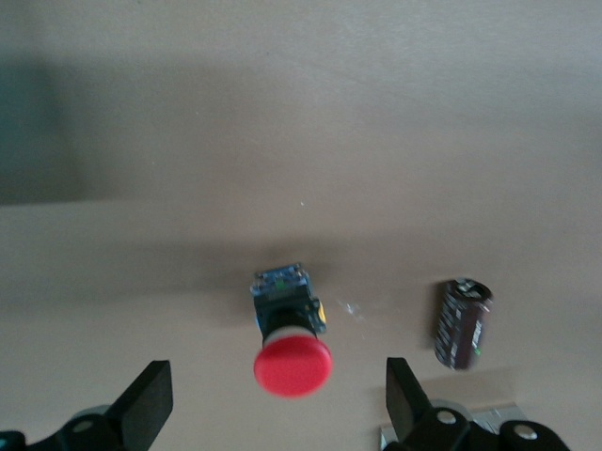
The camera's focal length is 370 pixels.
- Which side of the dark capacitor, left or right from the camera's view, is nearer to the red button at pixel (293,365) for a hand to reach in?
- Left
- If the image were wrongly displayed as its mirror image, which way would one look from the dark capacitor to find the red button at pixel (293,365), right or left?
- Right
